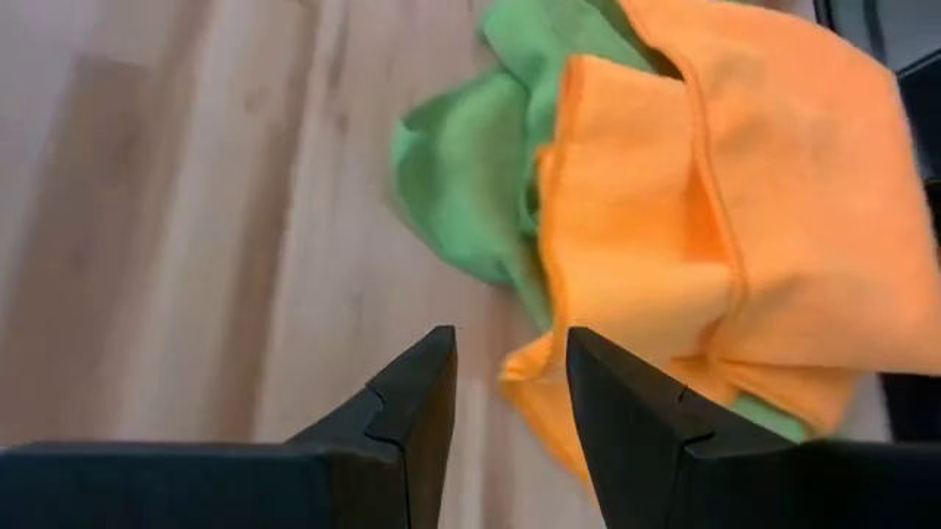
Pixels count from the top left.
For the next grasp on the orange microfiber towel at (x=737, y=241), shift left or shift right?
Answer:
right
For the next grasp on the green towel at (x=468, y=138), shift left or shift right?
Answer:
left
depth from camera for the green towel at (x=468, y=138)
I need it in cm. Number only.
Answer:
21.8
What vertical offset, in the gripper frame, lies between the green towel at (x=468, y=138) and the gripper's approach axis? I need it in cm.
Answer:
3.7 up
